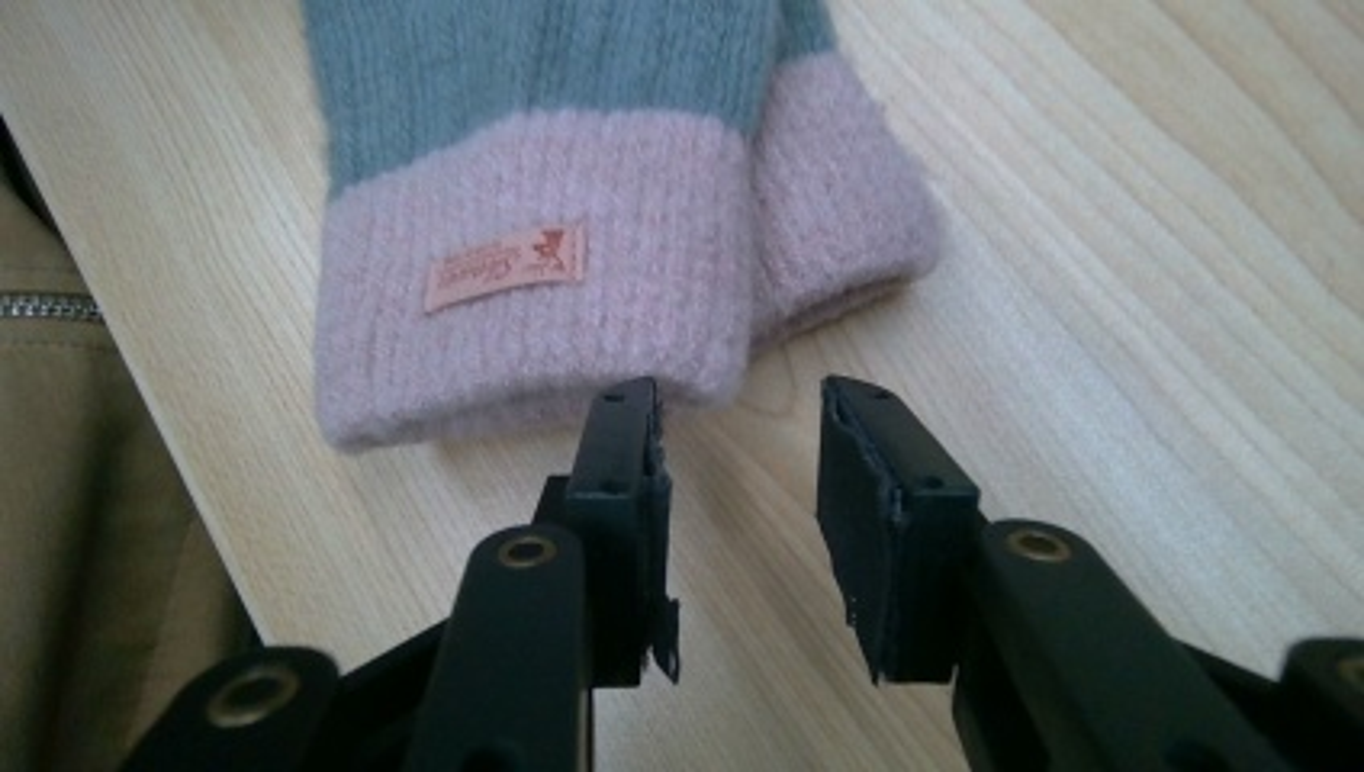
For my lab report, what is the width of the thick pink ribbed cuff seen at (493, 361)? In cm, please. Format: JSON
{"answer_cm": 5.6}
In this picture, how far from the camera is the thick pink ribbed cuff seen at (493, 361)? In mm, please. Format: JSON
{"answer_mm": 119}
